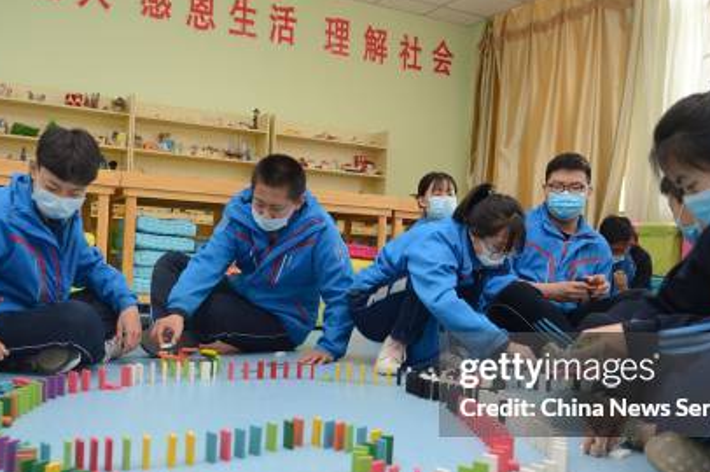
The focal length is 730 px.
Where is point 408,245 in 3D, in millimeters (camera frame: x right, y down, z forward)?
(197, 37, 2704)

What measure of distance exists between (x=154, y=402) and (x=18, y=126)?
3.90m

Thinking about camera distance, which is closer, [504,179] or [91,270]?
[91,270]

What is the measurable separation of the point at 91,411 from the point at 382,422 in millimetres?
756

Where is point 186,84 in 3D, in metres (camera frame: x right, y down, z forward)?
(-1.35, -1.20, 5.85)

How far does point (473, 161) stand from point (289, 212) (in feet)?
14.2

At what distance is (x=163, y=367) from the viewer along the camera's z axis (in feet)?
7.76

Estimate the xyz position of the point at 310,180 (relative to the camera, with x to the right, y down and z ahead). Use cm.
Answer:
(-39, -48, 642)

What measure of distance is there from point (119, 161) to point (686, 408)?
4.94 m

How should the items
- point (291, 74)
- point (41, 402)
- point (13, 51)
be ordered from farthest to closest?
point (291, 74) → point (13, 51) → point (41, 402)

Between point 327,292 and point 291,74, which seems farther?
point 291,74

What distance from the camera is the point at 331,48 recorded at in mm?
6459

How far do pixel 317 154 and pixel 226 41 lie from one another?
47.4 inches

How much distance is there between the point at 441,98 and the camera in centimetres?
695

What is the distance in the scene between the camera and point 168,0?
19.0 ft

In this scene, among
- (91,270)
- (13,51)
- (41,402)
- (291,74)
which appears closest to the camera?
(41,402)

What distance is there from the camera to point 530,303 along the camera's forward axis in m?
2.69

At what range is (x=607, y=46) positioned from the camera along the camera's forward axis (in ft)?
18.1

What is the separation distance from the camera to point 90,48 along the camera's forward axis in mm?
5524

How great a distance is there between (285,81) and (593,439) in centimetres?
501

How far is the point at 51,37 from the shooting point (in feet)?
17.7

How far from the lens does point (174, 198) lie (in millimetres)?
4878
